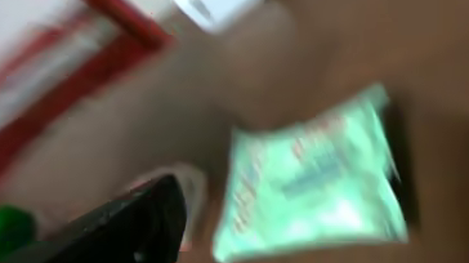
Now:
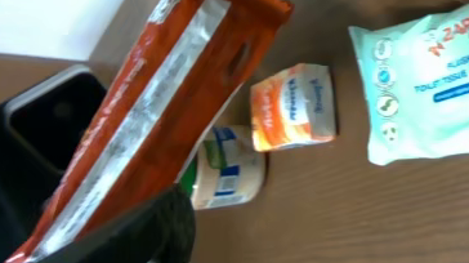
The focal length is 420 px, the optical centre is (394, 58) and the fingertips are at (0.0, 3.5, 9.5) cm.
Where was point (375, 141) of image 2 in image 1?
[225, 230]
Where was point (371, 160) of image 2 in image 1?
[214, 253]
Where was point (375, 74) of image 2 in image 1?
[242, 168]
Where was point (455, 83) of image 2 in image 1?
[303, 178]
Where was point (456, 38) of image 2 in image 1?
[313, 141]
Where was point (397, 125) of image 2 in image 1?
[248, 216]
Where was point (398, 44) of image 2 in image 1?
[268, 144]
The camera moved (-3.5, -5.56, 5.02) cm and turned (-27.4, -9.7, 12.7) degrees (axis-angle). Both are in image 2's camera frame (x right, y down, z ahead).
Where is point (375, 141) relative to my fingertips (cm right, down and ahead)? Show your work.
In image 1: (225, 230)
Lens distortion: small
Corrected for the turn = (225, 230) rotated by (27.4, 9.7, -12.7) degrees = (329, 40)
Shift in y = 40 - 141 = -101 px
Pixels from centre = 40 - 58 = -18 px
Depth = (focal length × move down - pixels from centre × move ahead) / shift = (420 × (-5.56) - (-18) × 5.02) / (-101) = (-2335.2 - (-90.36)) / (-101) = -2244.84 / (-101) = 22.2 cm
Right of the camera = (x - centre x) × depth / focal length = (375 - 394) × 22.2 / 420 = -1.0 cm
Down from the camera = (y - centre y) × depth / focal length = (141 - 58) × 22.2 / 420 = 4.4 cm
From the fingertips = (right, down, depth) - fingertips = (-1.0, 4.4, 22.2) - (0.0, 3.5, 9.5) = (-1.0, 0.9, 12.7) cm
Is that point where the fingertips would close? no
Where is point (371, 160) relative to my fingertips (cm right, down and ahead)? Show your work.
In image 1: (214, 253)
Lens distortion: small
Corrected for the turn = (214, 253) rotated by (27.4, 9.7, -12.7) degrees = (327, 59)
Shift in y = 59 - 160 = -101 px
Pixels from centre = 59 - 58 = 1 px
Depth = (focal length × move down - pixels from centre × move ahead) / shift = (420 × (-5.56) - 1 × 5.02) / (-101) = (-2335.2 - 5.02) / (-101) = -2340.22 / (-101) = 23.2 cm
Right of the camera = (x - centre x) × depth / focal length = (371 - 394) × 23.2 / 420 = -1.3 cm
Down from the camera = (y - centre y) × depth / focal length = (160 - 58) × 23.2 / 420 = 5.6 cm
From the fingertips = (right, down, depth) - fingertips = (-1.3, 5.6, 23.2) - (0.0, 3.5, 9.5) = (-1.3, 2.1, 13.7) cm
Is that point where the fingertips would close? no
